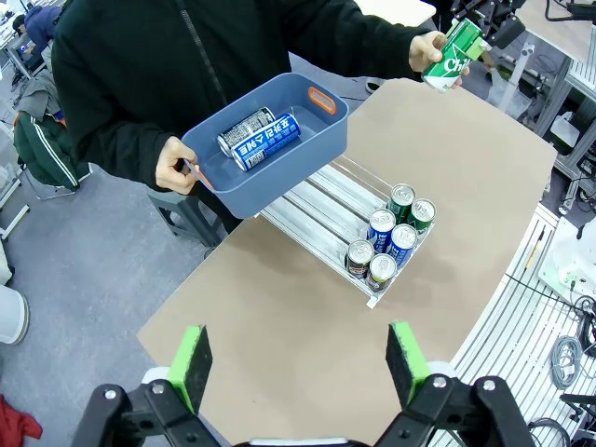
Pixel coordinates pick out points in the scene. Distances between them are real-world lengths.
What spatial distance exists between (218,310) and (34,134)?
1761 mm

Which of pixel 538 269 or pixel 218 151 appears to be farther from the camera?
pixel 538 269

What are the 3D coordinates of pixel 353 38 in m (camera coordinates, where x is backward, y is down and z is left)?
(-0.605, -0.382, -0.109)

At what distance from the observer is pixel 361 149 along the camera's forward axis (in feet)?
2.92

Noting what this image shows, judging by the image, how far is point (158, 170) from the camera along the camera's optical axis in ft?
1.84

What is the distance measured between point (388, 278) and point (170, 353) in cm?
52.6

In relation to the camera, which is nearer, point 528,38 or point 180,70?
point 180,70

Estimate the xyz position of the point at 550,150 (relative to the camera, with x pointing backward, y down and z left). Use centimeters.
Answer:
(-82.9, -23.8, -79.4)

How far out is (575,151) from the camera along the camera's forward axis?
149.7 centimetres

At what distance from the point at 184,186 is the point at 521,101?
2.49 metres

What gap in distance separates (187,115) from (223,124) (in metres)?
0.11

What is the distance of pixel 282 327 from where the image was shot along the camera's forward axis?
0.72 m

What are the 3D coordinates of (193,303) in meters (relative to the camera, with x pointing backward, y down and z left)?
(-0.761, 0.186, 0.255)

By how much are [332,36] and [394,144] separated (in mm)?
364

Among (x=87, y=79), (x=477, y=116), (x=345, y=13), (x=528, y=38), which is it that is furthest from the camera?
(x=528, y=38)

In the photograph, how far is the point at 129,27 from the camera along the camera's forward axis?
1.591ft

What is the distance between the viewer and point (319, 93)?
619mm

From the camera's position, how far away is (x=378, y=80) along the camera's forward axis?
2.21 meters

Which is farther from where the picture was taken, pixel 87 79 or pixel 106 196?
pixel 106 196

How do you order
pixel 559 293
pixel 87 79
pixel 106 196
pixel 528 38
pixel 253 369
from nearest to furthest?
1. pixel 87 79
2. pixel 253 369
3. pixel 559 293
4. pixel 528 38
5. pixel 106 196

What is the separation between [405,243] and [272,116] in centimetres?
35.5

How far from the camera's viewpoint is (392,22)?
1.15 metres

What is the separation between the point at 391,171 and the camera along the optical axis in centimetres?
85.0
